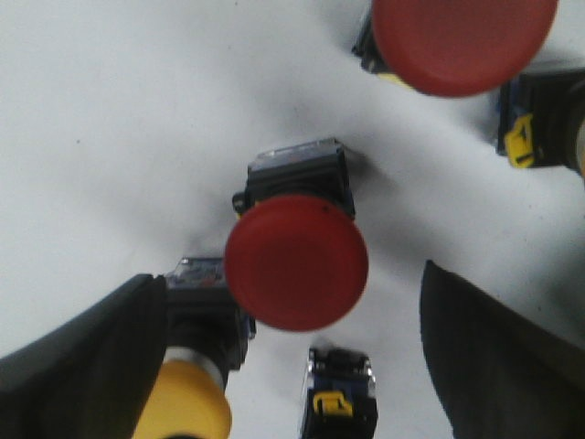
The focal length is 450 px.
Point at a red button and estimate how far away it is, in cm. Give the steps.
Location: (295, 261)
Edge pixels: (224, 262), (366, 262)
Span in the image = 366 - 224 = 142 px
True span ≈ 3.8 cm
Distance = focal length × true span / span in the image = 450 × 3.8 / 142 = 12.0 cm
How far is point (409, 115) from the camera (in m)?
0.177
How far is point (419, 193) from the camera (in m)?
0.188
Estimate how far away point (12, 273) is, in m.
0.210
